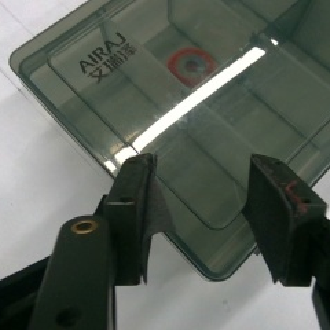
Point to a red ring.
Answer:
(191,65)

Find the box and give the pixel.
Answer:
(264, 88)

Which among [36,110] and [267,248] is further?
[36,110]

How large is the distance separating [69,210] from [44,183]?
0.022 metres

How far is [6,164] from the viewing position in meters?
0.174

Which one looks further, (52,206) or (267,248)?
(52,206)

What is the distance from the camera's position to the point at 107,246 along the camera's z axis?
0.212 ft

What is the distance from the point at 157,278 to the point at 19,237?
0.246 feet

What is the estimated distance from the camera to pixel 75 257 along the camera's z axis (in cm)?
6.1

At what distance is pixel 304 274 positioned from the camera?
7.9cm

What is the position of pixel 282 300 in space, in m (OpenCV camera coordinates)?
(0.072, 0.084, 0.181)

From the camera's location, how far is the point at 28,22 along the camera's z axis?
25.7 cm

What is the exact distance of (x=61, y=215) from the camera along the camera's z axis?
0.167 m

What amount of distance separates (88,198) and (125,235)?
0.109m

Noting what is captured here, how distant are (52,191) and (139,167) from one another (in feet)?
0.316

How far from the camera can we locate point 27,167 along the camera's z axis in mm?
177

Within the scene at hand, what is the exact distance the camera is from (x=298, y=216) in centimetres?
7.4

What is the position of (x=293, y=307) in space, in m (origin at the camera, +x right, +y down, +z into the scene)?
(0.079, 0.088, 0.181)

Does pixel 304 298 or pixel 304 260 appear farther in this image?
pixel 304 298
